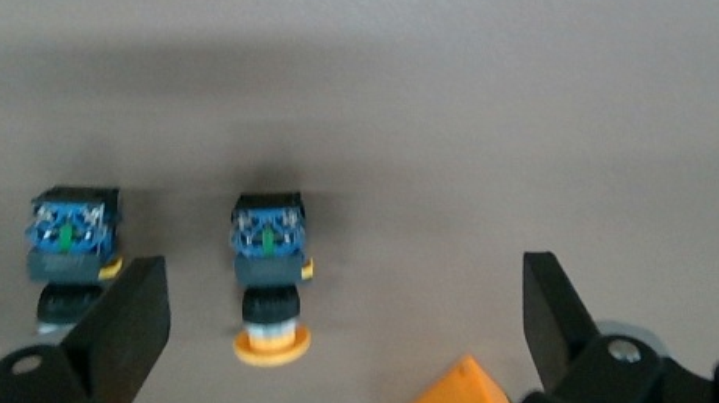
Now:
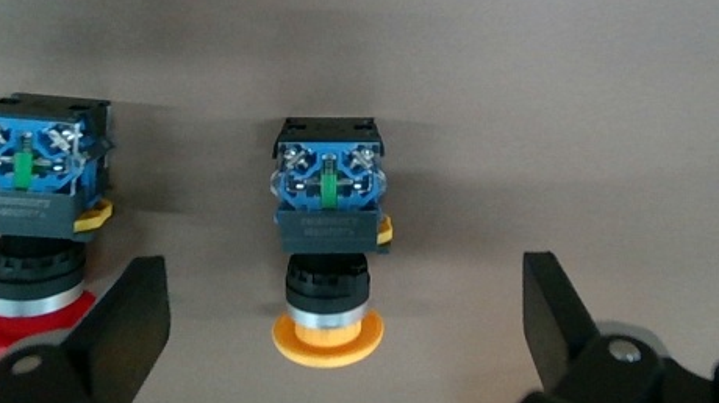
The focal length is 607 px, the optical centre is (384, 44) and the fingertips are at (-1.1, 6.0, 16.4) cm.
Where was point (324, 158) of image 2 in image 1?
[264, 221]
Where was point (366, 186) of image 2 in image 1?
[292, 239]
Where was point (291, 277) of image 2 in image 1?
[245, 303]
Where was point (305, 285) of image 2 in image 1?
[254, 307]
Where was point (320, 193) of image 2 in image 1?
[262, 245]
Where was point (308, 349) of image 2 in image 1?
[257, 352]
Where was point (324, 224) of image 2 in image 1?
[265, 266]
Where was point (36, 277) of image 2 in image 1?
[73, 311]
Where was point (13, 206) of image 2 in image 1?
[58, 264]
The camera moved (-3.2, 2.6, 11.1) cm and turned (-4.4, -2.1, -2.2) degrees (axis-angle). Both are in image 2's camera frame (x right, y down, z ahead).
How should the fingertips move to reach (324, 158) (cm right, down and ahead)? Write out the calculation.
Match in image 1: (264, 221)
Lens distortion: small
With the camera's turn undone = (264, 221) rotated by (4.4, 2.1, 2.2) degrees = (283, 166)
Shift in x = 283 - 324 = -41 px
Pixels from centre = 283 - 384 = -101 px
Depth = (focal length × move right - pixels from centre × move ahead) / shift = (607 × (-3.2) - (-101) × 11.1) / (-41) = (-1942.4 - (-1121.1)) / (-41) = -821.3 / (-41) = 20.0 cm
Right of the camera = (x - centre x) × depth / focal length = (324 - 384) × 20.0 / 607 = -2.0 cm
Down from the camera = (y - centre y) × depth / focal length = (158 - 44) × 20.0 / 607 = 3.8 cm
Offset = (right, down, depth) - fingertips = (-2.0, 3.8, 20.0) - (-1.1, 6.0, 16.4) = (-0.9, -2.2, 3.6) cm
Between the fingers? no
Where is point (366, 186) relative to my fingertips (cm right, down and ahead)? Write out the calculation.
Match in image 1: (292, 239)
Lens distortion: small
With the camera's turn undone = (292, 239) rotated by (4.4, 2.1, 2.2) degrees = (310, 185)
Shift in x = 310 - 366 = -56 px
Pixels from centre = 310 - 384 = -74 px
Depth = (focal length × move right - pixels from centre × move ahead) / shift = (607 × (-3.2) - (-74) × 11.1) / (-56) = (-1942.4 - (-821.4)) / (-56) = -1121 / (-56) = 20.0 cm
Right of the camera = (x - centre x) × depth / focal length = (366 - 384) × 20.0 / 607 = -0.6 cm
Down from the camera = (y - centre y) × depth / focal length = (186 - 44) × 20.0 / 607 = 4.7 cm
Offset = (right, down, depth) - fingertips = (-0.6, 4.7, 20.0) - (-1.1, 6.0, 16.4) = (0.5, -1.3, 3.6) cm
Between the fingers? no
